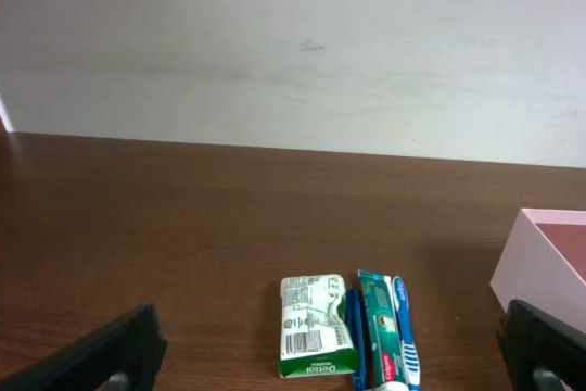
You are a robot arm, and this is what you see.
To centre the toothbrush @ x=400, y=298 in a zoomed-in view, which direction should the view window pan, right or left? Format: JSON -> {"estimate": "right"}
Drag the toothbrush @ x=400, y=298 horizontally toward the nearest side edge of the frame. Which of its sides is at the back, right or left? Format: JSON -> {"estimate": "left"}
